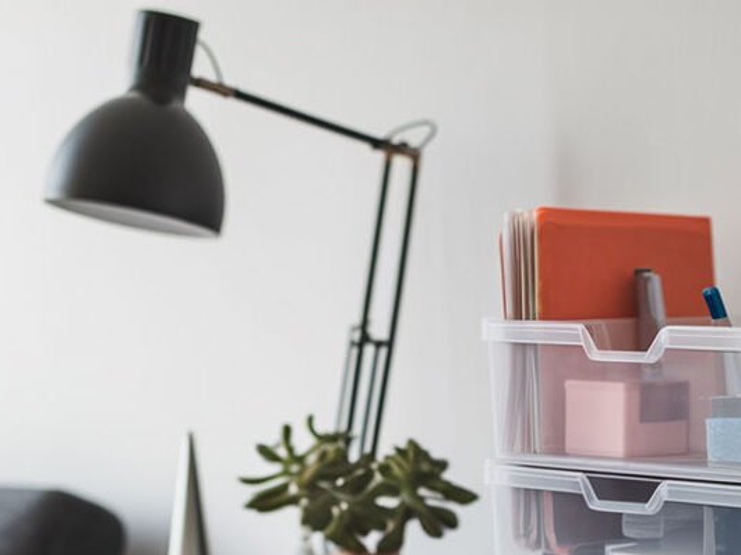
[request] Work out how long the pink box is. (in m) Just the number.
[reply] 0.10
